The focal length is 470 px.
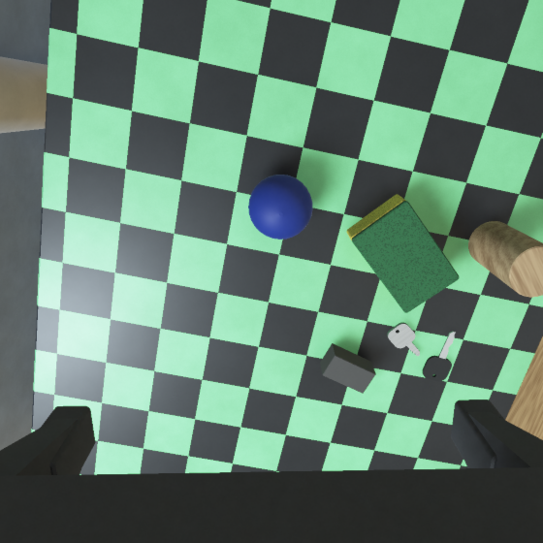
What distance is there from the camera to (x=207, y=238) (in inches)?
17.92

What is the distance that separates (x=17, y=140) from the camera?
70.8cm

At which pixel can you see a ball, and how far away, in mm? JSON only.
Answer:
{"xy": [280, 207], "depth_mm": 388}

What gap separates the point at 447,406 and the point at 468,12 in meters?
0.387

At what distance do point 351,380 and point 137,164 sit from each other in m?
0.296

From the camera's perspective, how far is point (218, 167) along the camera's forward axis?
0.433m

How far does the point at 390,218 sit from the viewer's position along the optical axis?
1.348ft

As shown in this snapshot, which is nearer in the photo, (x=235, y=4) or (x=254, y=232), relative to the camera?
(x=235, y=4)

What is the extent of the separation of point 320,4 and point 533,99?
0.203 meters

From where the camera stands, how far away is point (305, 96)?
41.2 centimetres

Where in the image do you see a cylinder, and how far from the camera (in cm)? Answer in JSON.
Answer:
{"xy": [509, 256], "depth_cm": 38.1}

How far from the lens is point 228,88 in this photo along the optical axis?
16.15 inches

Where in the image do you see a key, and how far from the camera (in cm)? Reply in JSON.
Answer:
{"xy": [402, 337], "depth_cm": 48.6}

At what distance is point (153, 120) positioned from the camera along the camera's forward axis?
41.9 centimetres

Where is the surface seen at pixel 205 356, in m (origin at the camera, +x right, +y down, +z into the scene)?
(-0.070, 0.090, 0.499)

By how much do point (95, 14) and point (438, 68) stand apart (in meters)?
0.293

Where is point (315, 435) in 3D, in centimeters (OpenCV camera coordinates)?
(5.0, 18.6, 53.2)

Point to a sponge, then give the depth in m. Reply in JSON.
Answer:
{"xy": [402, 253], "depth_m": 0.422}

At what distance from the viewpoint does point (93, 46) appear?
39.9 cm

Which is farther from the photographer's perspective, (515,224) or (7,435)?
(7,435)

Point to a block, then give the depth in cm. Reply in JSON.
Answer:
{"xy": [347, 368], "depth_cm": 47.3}

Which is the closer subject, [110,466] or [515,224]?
[515,224]
